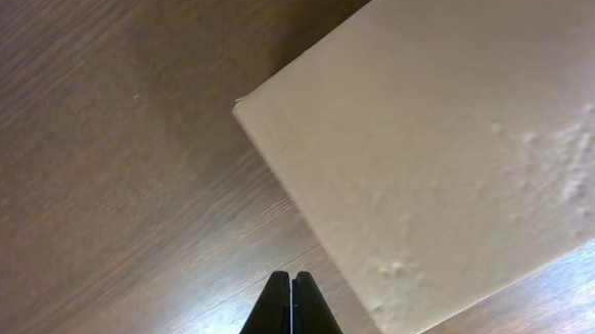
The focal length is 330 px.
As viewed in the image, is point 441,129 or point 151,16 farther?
point 151,16

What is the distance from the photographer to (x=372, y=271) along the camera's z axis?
0.502 ft

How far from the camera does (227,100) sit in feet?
0.849

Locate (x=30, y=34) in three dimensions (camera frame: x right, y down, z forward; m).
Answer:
(-0.203, -0.101, 0.250)

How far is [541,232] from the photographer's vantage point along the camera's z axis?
5.49 inches

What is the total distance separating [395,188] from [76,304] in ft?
1.082

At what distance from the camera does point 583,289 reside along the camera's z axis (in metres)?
0.296

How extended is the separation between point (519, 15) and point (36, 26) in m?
0.314

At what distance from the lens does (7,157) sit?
277 mm

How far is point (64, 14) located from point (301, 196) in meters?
0.233

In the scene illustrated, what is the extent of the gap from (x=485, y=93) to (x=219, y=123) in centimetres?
18.7

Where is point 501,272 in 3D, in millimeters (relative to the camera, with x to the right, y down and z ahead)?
(88, 46, 142)

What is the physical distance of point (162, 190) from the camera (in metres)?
0.281

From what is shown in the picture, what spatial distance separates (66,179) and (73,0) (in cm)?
14.2

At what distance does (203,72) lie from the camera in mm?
254

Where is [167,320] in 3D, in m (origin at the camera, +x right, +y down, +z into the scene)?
(-0.126, 0.148, 0.317)

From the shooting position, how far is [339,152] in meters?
0.156

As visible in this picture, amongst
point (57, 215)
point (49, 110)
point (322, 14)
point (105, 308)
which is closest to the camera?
point (322, 14)

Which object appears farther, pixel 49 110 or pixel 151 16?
pixel 49 110

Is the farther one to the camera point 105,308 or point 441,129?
point 105,308

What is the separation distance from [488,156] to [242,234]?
0.206 m

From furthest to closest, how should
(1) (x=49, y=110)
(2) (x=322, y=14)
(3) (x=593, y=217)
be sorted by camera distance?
1. (1) (x=49, y=110)
2. (2) (x=322, y=14)
3. (3) (x=593, y=217)

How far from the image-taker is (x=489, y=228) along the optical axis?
0.143 metres
